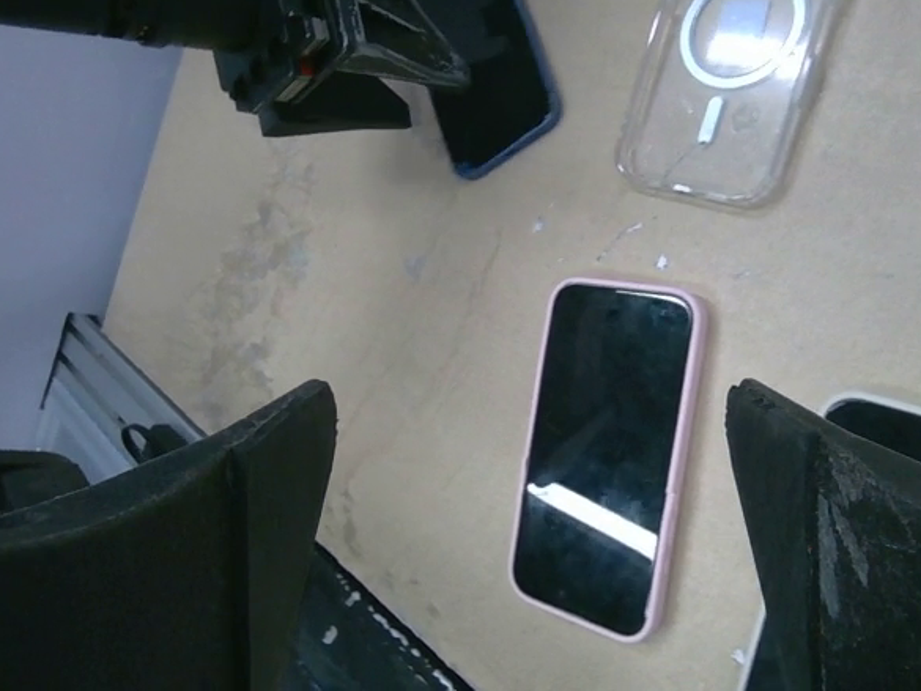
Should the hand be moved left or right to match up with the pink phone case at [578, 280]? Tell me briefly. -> Hmm, right.
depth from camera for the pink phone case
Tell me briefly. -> Around 12.3 inches.
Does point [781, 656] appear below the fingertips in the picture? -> Yes.
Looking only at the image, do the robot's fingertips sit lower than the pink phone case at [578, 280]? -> Yes.
